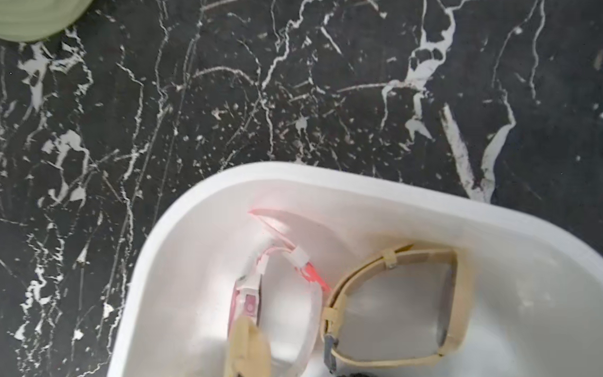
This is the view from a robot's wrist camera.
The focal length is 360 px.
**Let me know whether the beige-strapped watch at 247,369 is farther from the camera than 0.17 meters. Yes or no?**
no

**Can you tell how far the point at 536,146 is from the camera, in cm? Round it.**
about 20 centimeters

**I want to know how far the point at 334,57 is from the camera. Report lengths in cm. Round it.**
about 21 centimeters

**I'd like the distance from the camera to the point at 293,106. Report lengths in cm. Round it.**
about 21 centimeters

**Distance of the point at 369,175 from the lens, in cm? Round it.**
about 20 centimeters

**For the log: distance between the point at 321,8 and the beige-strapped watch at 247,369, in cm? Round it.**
about 19 centimeters

